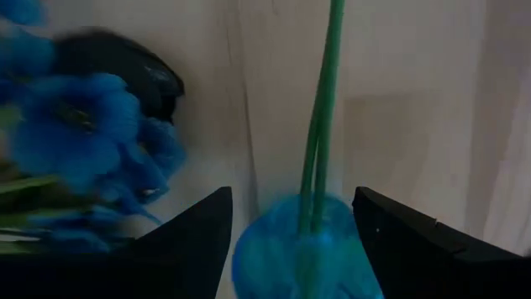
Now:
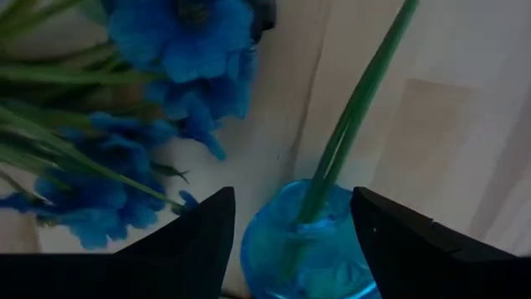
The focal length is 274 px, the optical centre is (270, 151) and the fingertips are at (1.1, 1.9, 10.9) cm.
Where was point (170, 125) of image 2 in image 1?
[107, 208]
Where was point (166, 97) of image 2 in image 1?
[94, 186]
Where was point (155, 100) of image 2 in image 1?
[80, 193]
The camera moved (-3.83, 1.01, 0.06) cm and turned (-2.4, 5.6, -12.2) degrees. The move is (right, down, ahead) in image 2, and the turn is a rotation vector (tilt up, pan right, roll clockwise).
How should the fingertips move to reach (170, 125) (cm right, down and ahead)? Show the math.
In image 1: (107, 208)
Lens distortion: small
With the camera's turn undone = (107, 208) rotated by (2.4, -5.6, 12.2) degrees = (62, 159)
Disparity in x = 62 - 170 = -108 px
Pixels from centre = 62 - 270 = -208 px
Depth = (focal length · move right - pixels from centre · move ahead) / disparity = (274 · (-3.83) - (-208) · 0.06) / (-108) = (-1049.42 - (-12.48)) / (-108) = -1036.94 / (-108) = 9.6 cm
Right of the camera = (x - centre x) · depth / focal length = (170 - 270) · 9.6 / 274 = -3.5 cm
Down from the camera = (y - centre y) · depth / focal length = (125 - 151) · 9.6 / 274 = -0.9 cm
Offset = (right, down, depth) - fingertips = (-3.5, -0.9, 9.6) - (1.1, 1.9, 10.9) = (-4.6, -2.8, -1.3) cm
Would closing now pinch that exact spot? no
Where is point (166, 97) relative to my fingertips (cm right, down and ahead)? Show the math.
In image 1: (94, 186)
Lens distortion: small
With the camera's turn undone = (94, 186) rotated by (2.4, -5.6, 12.2) degrees = (51, 133)
Disparity in x = 51 - 166 = -115 px
Pixels from centre = 51 - 270 = -219 px
Depth = (focal length · move right - pixels from centre · move ahead) / disparity = (274 · (-3.83) - (-219) · 0.06) / (-115) = (-1049.42 - (-13.14)) / (-115) = -1036.28 / (-115) = 9.0 cm
Right of the camera = (x - centre x) · depth / focal length = (166 - 270) · 9.0 / 274 = -3.4 cm
Down from the camera = (y - centre y) · depth / focal length = (97 - 151) · 9.0 / 274 = -1.8 cm
Offset = (right, down, depth) - fingertips = (-3.4, -1.8, 9.0) - (1.1, 1.9, 10.9) = (-4.5, -3.7, -1.9) cm
Would closing now pinch that exact spot? no
